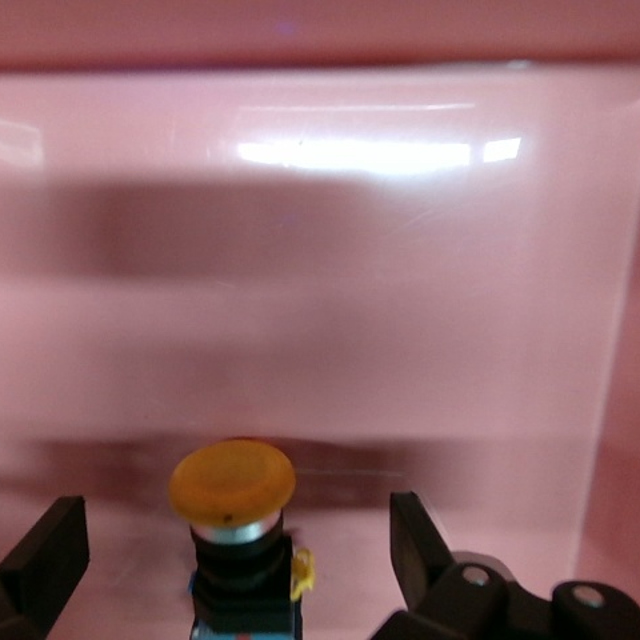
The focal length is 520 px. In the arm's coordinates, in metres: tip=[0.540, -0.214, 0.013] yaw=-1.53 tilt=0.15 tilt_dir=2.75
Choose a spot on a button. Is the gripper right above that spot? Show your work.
Button: at (232, 487)
Where the gripper would land: (239, 509)
Gap right in the image ≈ -0.002 m
Gap up in the image ≈ 0.011 m
Image right, in the arm's axes = (cos(yaw), sin(yaw)) = (cos(-1.53), sin(-1.53)) = (0.041, -0.999)
Image up, in the arm's axes = (-sin(yaw), cos(yaw)) = (0.999, 0.041)
Move = gap right * image right + gap up * image up = -0.002 * (0.041, -0.999) + 0.011 * (0.999, 0.041) = (0.011, 0.002) m
New position = tip + move = (0.540, -0.214) + (0.011, 0.002) = (0.551, -0.212) m
Distance to move = sqrt(0.011^2 + 0.002^2) = 0.011 m
Lined up (within 0.02 m)? 0.011 < 0.02, so yes
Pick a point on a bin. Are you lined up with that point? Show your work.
Bin: at (284, 267)
Where the gripper would land: (239, 509)
Gap right in the image ≈ 0.014 m
Gap up in the image ≈ 0.075 m
Image right, in the arm's axes = (cos(yaw), sin(yaw)) = (cos(-1.53), sin(-1.53)) = (0.041, -0.999)
Image up, in the arm's axes = (-sin(yaw), cos(yaw)) = (0.999, 0.041)
Move = gap right * image right + gap up * image up = 0.014 * (0.041, -0.999) + 0.075 * (0.999, 0.041) = (0.075, -0.011) m
New position = tip + move = (0.540, -0.214) + (0.075, -0.011) = (0.615, -0.225) m
Distance to move = sqrt(0.075^2 + (-0.011)^2) = 0.076 m
Lined up (within 0.02 m)? 0.076 >= 0.02, so no
